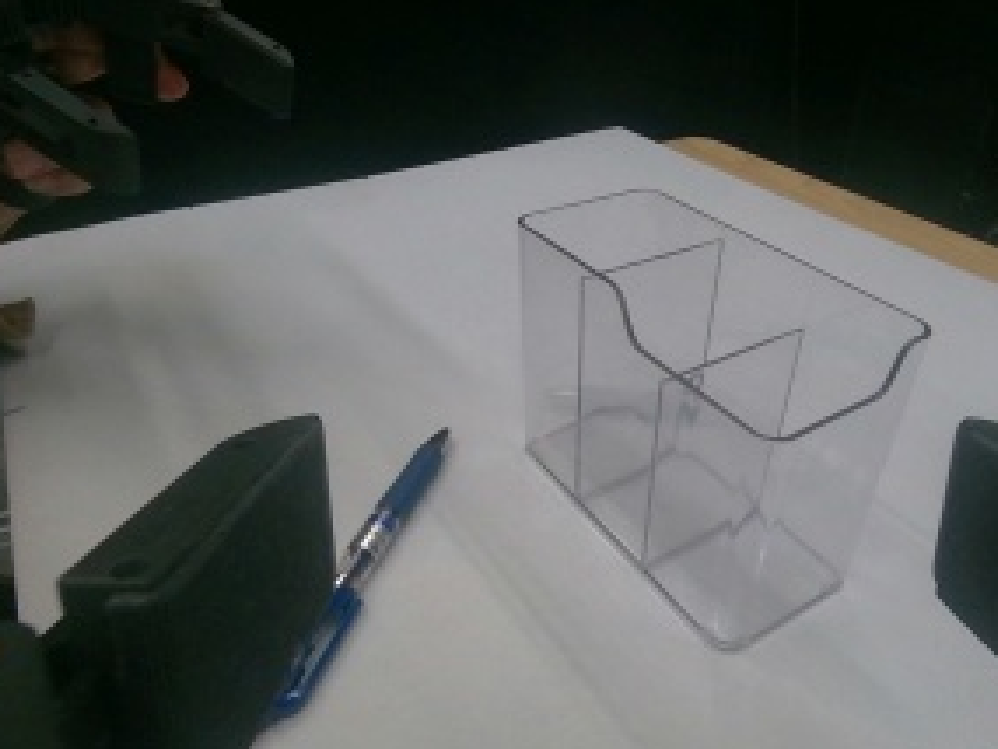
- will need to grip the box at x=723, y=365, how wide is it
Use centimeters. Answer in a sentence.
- To fit around the box at x=723, y=365, the fingers should spread 13.1 cm.
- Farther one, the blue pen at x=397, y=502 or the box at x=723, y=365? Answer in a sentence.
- Seen from the camera, of the blue pen at x=397, y=502 and the box at x=723, y=365 the further one is the blue pen.
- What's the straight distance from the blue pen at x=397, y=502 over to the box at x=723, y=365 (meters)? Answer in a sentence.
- The distance of the blue pen at x=397, y=502 from the box at x=723, y=365 is about 0.128 m.
